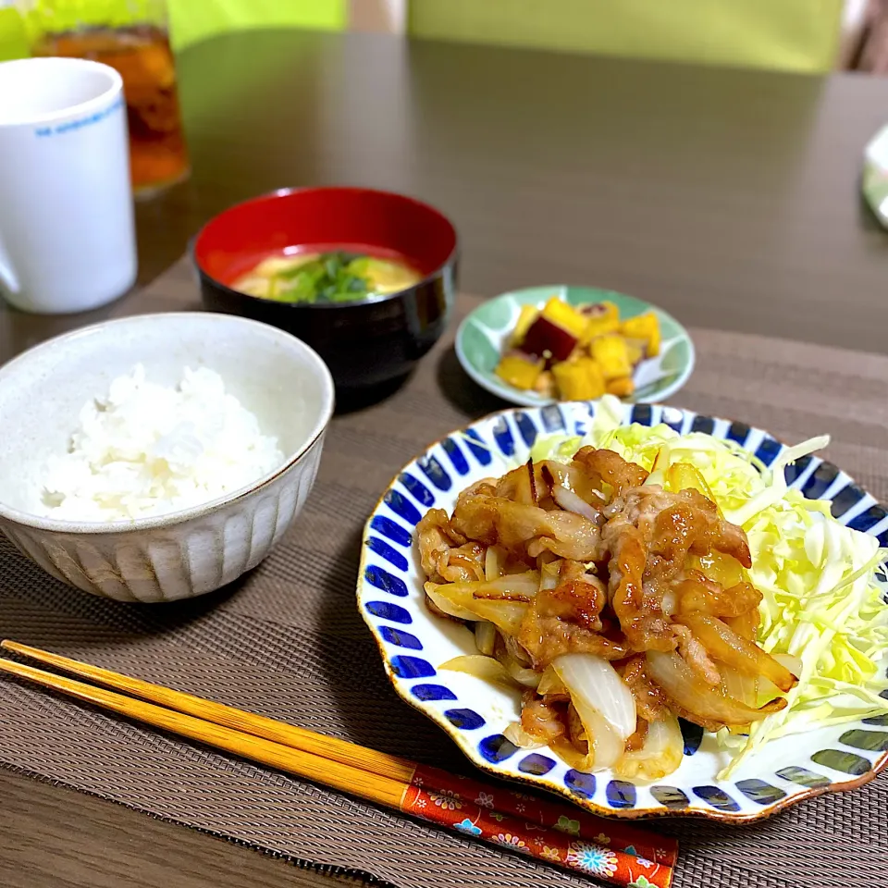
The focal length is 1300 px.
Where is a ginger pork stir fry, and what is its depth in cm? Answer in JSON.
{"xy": [603, 608], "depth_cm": 41.8}
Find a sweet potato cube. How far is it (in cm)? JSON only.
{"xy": [579, 379], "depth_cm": 55.6}
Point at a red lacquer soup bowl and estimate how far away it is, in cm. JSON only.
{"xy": [327, 228], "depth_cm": 62.7}
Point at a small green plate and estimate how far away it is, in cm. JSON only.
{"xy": [504, 319], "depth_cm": 61.2}
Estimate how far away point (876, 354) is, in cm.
60.1
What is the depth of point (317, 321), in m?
0.521
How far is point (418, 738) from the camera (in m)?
0.424
